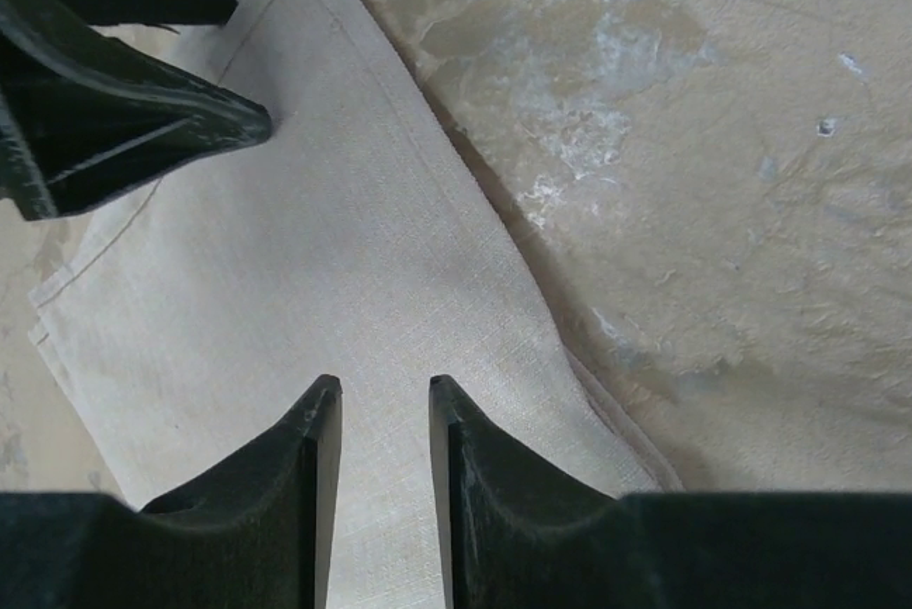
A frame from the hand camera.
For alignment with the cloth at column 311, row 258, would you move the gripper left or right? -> The answer is left.
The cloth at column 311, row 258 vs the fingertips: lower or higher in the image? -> The cloth at column 311, row 258 is higher in the image.
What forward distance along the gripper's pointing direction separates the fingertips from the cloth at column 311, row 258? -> The cloth at column 311, row 258 is 85 mm ahead.
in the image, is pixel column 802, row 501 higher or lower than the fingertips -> Pixel column 802, row 501 is lower in the image.
